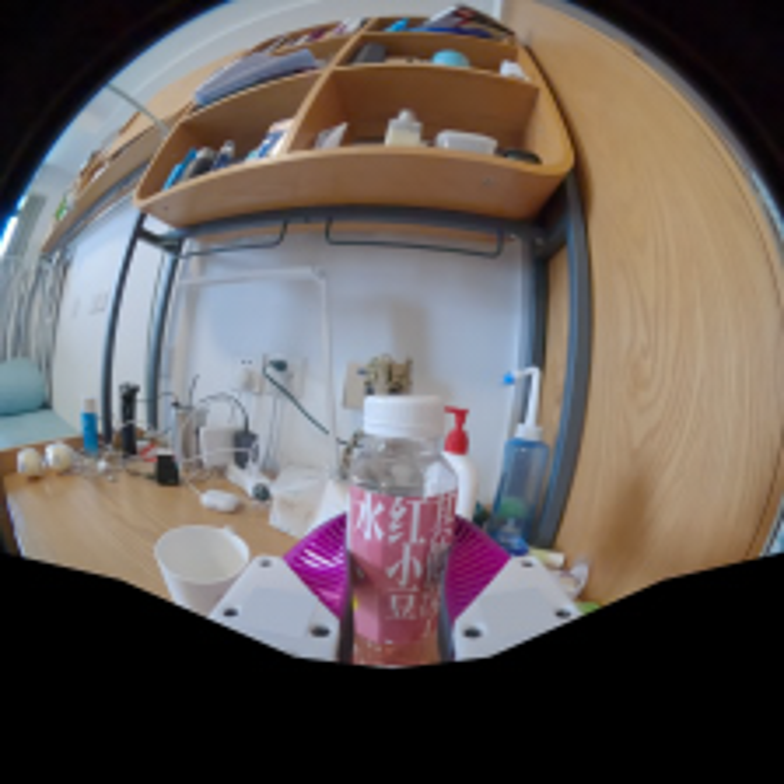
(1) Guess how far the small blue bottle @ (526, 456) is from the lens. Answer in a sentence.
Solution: The range from the camera to the small blue bottle @ (526, 456) is 0.370 metres.
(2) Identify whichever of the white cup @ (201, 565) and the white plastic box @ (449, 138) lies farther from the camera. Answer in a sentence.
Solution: When the white cup @ (201, 565) and the white plastic box @ (449, 138) are compared by camera distance, the farther is the white plastic box.
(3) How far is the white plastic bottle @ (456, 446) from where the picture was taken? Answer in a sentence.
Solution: The white plastic bottle @ (456, 446) appears at a camera distance of 0.334 metres.
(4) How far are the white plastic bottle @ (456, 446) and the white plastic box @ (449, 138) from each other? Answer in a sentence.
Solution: The actual distance between the white plastic bottle @ (456, 446) and the white plastic box @ (449, 138) is close to 0.397 metres.
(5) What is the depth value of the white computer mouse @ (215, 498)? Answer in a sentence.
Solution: The distance between the camera and the white computer mouse @ (215, 498) comes out to 0.380 metres.
